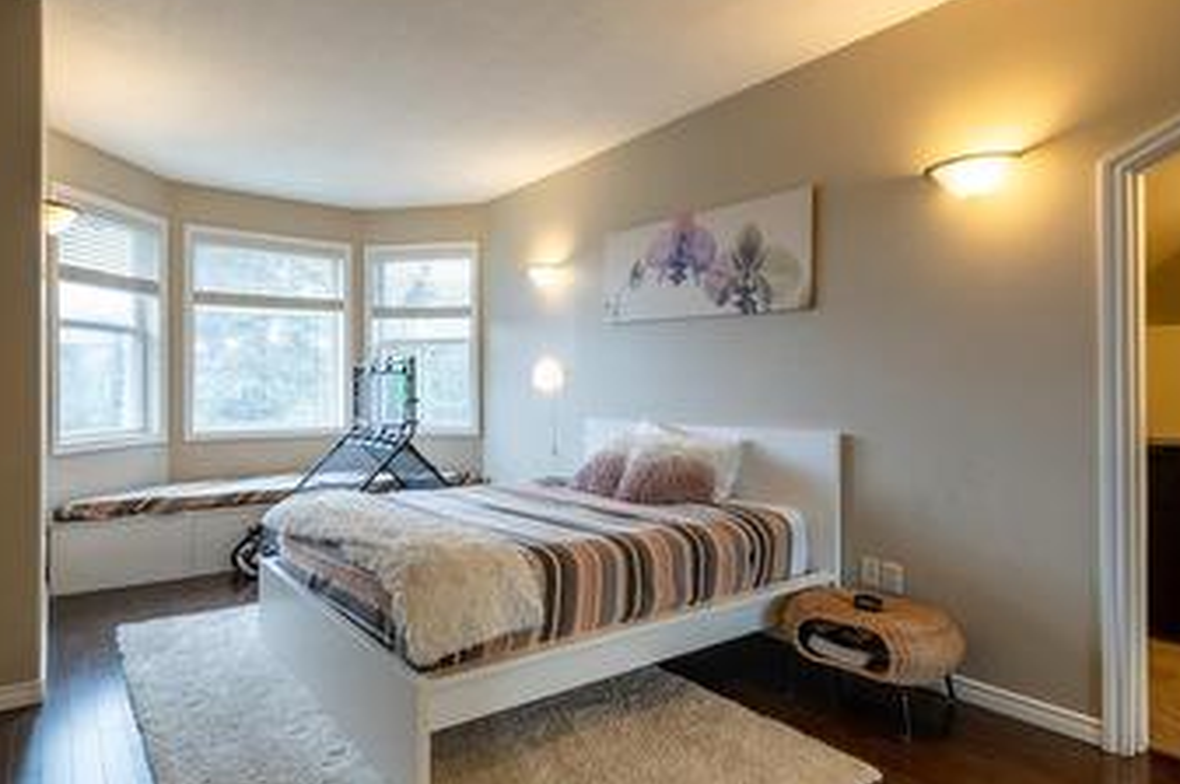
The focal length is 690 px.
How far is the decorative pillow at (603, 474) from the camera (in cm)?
356.6
